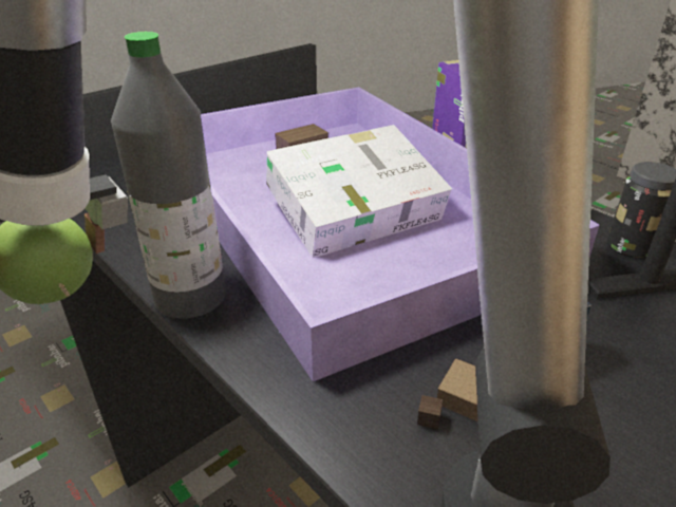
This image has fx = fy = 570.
1. Which is closest to the camera between the box at (x=355, y=188) and the surface at (x=245, y=172)?
The box at (x=355, y=188), I think.
2. Who's farther from the camera here, the jar at (x=641, y=208) or the block at (x=430, y=412)?
My answer is the jar.
3. Less than 1000 mm from the camera: is that where the bottle at (x=168, y=183) is?
Yes
4. What's the as-the-crow-flies distance from the jar at (x=641, y=208) to the block at (x=430, y=412) (millimetres)? A rough figure will do.
Around 422 mm.
